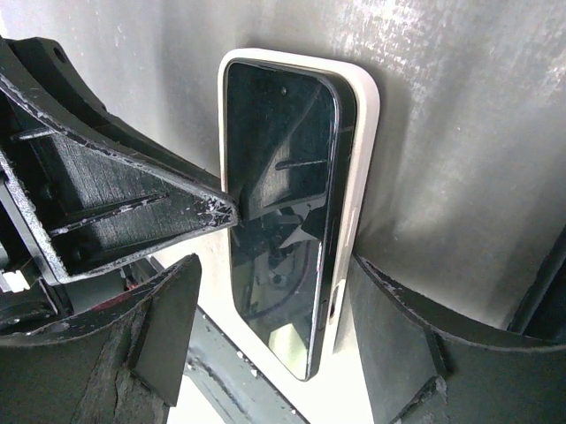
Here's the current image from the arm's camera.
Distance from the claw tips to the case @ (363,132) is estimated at 66 millimetres.
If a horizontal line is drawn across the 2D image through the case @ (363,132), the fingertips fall below it.
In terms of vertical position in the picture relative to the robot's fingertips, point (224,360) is further down.
